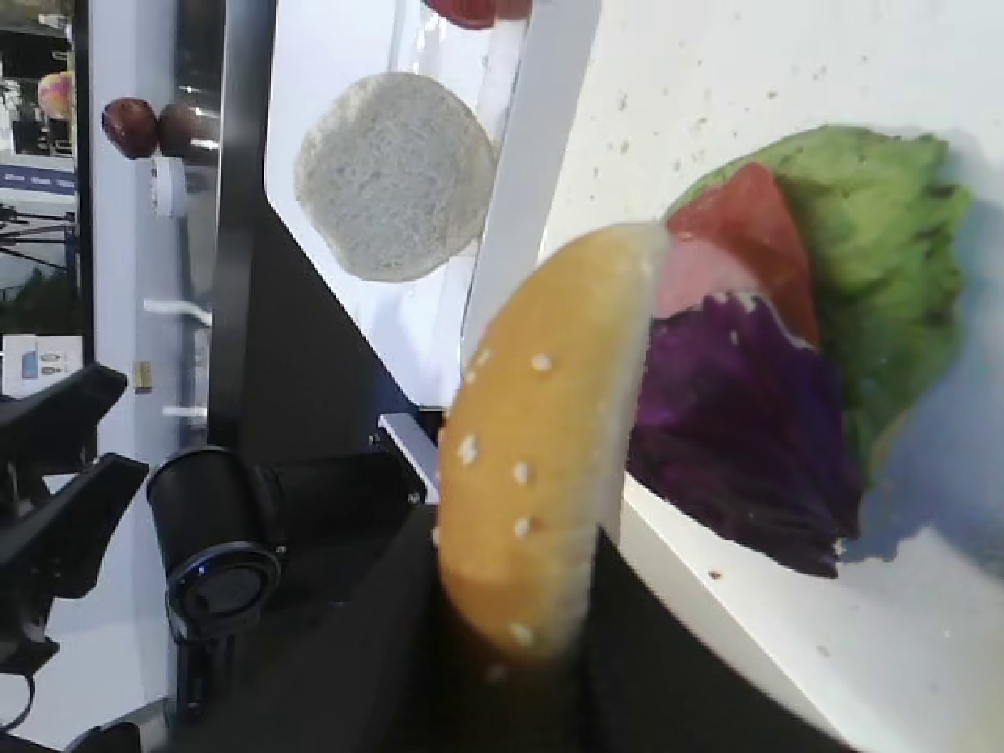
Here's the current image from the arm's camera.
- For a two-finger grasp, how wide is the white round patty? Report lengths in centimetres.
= 8.1
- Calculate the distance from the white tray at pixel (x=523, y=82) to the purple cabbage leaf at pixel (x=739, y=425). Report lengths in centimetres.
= 17.7
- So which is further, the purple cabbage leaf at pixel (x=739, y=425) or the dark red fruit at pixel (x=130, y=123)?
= dark red fruit
